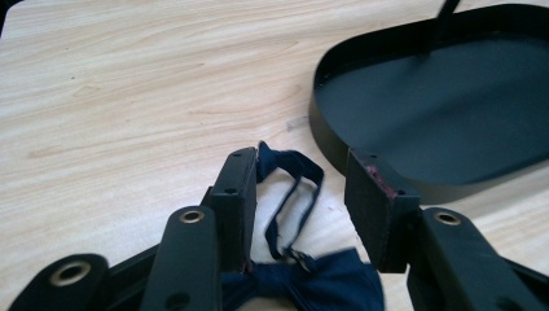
direct distance the black tray at column 453, row 97–the surface at column 518, row 220: 111 mm
direct distance the surface at column 113, row 254–the surface at column 67, row 86: 164 mm
the surface at column 67, row 86 camera range: 241 mm
the surface at column 242, row 108–the surface at column 161, row 117 distance: 66 mm
